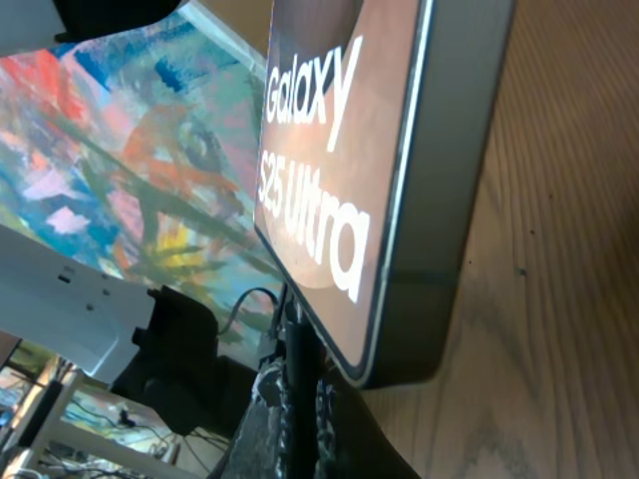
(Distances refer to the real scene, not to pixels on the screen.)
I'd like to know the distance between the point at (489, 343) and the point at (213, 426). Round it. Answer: 0.22 metres
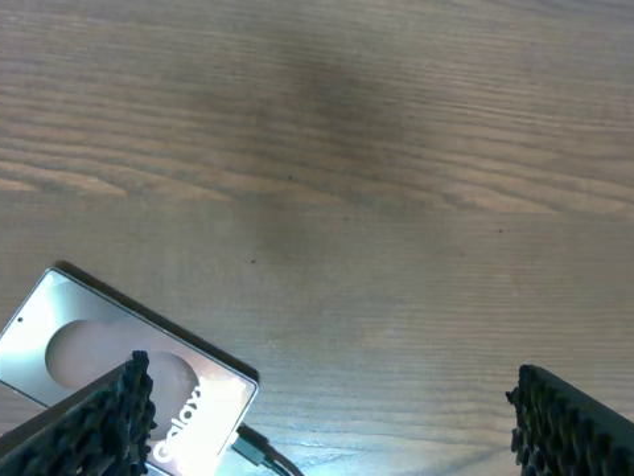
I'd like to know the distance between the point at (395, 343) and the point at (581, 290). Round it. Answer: 0.16 metres
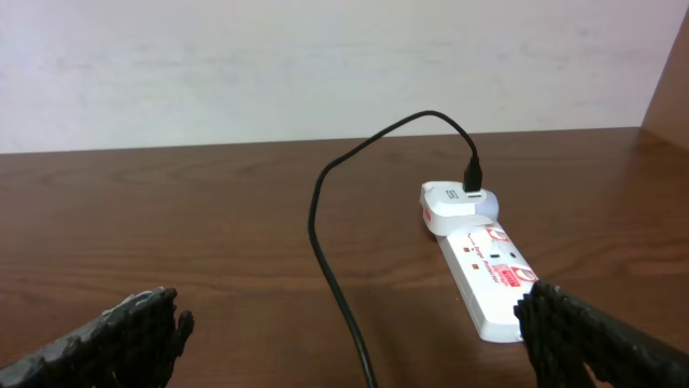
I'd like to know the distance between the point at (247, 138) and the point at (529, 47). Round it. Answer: 0.49 metres
